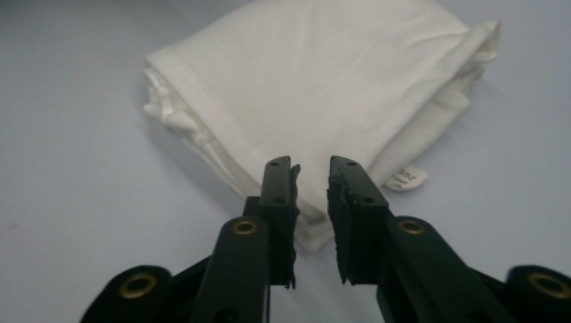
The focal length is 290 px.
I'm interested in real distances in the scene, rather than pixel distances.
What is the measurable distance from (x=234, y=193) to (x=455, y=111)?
13.1 cm

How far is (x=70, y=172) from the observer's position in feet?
0.485

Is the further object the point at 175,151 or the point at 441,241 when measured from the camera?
the point at 175,151

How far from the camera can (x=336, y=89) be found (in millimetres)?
144

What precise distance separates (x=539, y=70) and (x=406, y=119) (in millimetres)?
150

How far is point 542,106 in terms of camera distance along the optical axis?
184 millimetres

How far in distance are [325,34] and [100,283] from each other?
16.6 centimetres

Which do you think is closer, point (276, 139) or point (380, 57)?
point (276, 139)

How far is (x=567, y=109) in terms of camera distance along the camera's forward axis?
0.606 ft

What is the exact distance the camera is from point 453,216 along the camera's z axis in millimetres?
146

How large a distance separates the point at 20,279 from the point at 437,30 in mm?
242

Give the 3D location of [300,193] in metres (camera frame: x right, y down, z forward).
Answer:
(0.006, 0.012, 0.114)

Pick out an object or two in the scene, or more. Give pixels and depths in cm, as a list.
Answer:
- small label [407,178]: 15.5 cm

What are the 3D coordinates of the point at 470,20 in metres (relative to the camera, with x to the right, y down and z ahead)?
(0.146, -0.110, 0.228)

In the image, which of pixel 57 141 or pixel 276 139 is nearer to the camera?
pixel 276 139

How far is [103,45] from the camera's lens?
191mm

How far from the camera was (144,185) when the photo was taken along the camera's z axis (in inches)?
5.77

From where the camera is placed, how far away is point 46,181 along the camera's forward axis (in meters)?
0.146
